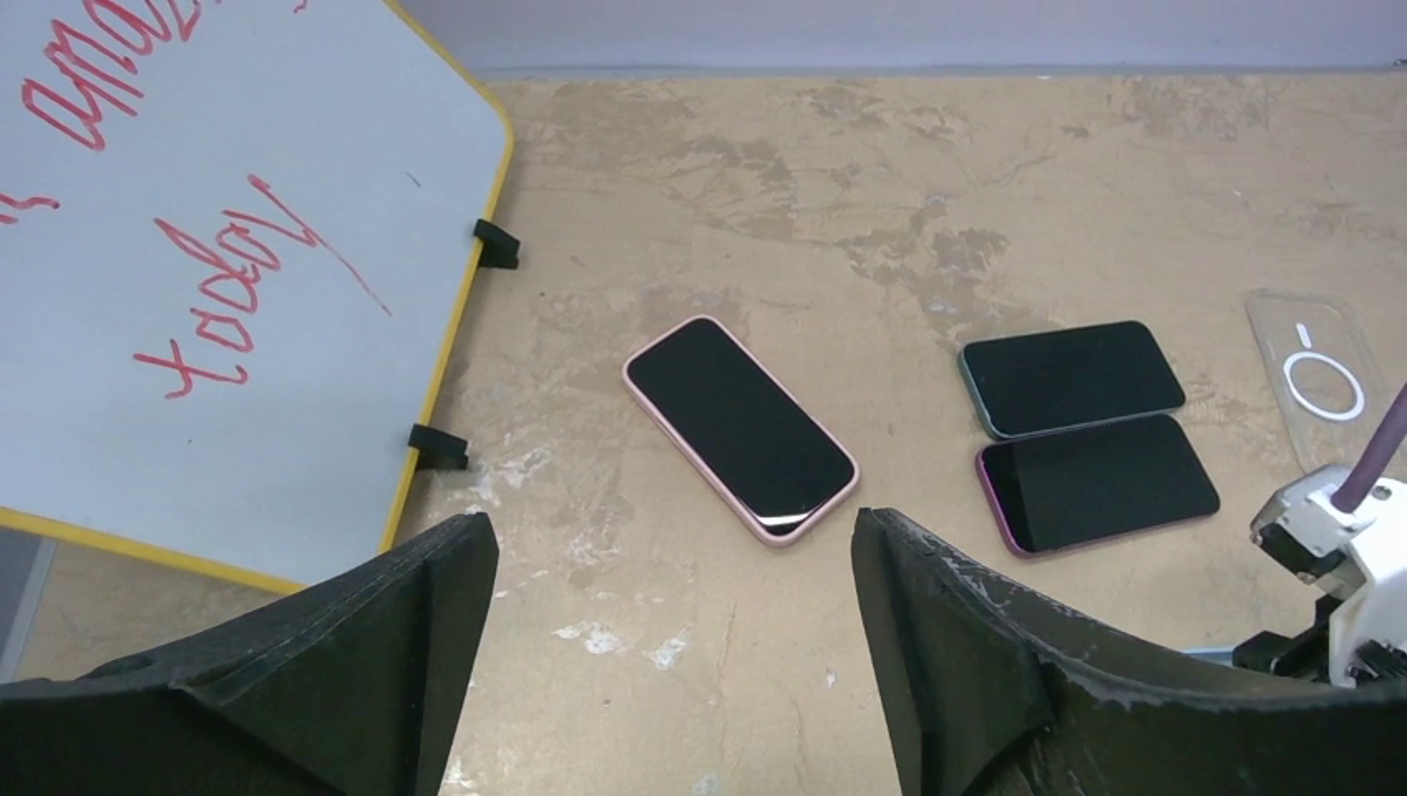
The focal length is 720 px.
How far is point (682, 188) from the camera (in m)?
0.532
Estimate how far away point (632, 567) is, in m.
0.398
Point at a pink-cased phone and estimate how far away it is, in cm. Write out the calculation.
Position in the image: (740, 425)
Opposite edges: (663, 335), (822, 518)
Size in pixels = sqrt((822 - 663)^2 + (518 - 335)^2) = 242 px
True size: about 15.1 cm
Depth = focal length * true size / size in pixels = 720 * 15.1 / 242 = 44.9 cm
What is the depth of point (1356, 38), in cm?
66.2
